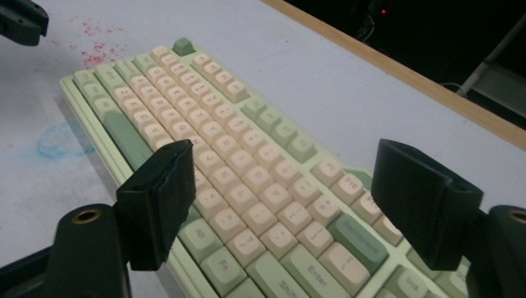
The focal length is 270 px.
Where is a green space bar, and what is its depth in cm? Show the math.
Position in the image: (135, 152)
Endpoints: (117, 144), (136, 130)
Size in pixels = √((136 - 117)² + (144 - 130)²) = 24 px
Actual size ≈ 1.7 cm
Depth = focal length × actual size / size in pixels = 270 × 1.7 / 24 = 19.1 cm
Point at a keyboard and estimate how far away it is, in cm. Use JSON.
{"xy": [289, 235], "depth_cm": 16.6}
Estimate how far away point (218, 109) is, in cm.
23.1
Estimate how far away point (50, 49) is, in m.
0.311
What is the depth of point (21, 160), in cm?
20.8
